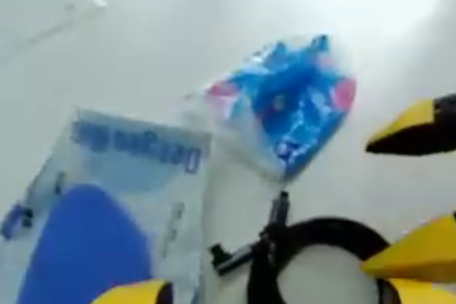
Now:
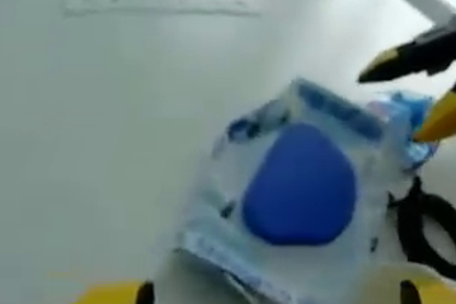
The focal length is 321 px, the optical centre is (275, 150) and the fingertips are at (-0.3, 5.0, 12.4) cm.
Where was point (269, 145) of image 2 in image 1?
[39, 233]
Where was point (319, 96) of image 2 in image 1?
[103, 129]
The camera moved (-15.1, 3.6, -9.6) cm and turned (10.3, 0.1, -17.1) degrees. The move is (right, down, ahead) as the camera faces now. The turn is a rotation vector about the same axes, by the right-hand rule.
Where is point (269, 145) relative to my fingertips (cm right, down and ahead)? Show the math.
Same point in image 1: (39, 233)
Lens distortion: too large to triangulate
Estimated depth ≈ 23.8 cm
Right of the camera = (x - centre x) * depth / focal length = (269 - 275) * 23.8 / 321 = -0.4 cm
Down from the camera = (y - centre y) * depth / focal length = (145 - 150) * 23.8 / 321 = -0.4 cm
From the fingertips = (right, down, depth) - fingertips = (-0.4, -0.4, 23.8) - (-0.3, 5.0, 12.4) = (-0.1, -5.4, 11.4) cm
If I closed now, would that point be between the fingertips? no
